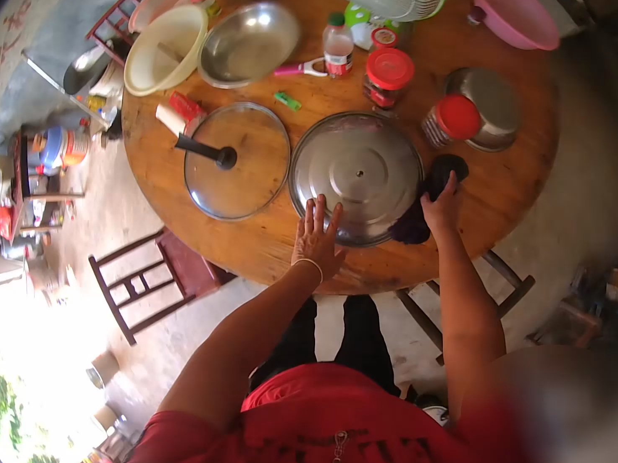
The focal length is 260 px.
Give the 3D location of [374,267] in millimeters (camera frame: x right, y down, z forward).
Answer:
(159, 87, 607)

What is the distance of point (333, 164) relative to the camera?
1.719 ft

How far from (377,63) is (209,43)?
472 mm

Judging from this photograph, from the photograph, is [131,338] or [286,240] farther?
[131,338]

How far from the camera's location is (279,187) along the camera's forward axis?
0.62 metres

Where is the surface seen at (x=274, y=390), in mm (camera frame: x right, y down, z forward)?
(-63, 271, 377)

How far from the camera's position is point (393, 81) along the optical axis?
0.44 metres

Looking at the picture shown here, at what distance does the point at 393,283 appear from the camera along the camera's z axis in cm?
61.5

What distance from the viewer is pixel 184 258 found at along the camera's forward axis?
1.07 m

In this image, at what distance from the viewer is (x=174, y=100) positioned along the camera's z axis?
22.82 inches

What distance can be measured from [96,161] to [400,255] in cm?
222.0

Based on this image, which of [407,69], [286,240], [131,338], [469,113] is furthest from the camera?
[131,338]

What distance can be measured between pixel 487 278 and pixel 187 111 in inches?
57.21

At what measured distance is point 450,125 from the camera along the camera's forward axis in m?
0.39

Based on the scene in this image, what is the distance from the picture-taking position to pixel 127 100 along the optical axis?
683 mm

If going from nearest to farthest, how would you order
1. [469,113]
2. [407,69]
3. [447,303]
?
[447,303] < [469,113] < [407,69]

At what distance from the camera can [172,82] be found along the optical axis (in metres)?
0.57

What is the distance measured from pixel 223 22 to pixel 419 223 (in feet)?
2.52

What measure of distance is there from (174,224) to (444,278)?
0.68 meters

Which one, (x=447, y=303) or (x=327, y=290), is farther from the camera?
(x=327, y=290)

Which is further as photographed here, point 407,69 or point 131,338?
point 131,338

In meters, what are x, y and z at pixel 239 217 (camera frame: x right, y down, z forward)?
(-0.177, -0.035, 0.637)

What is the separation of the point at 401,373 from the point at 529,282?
0.95 meters
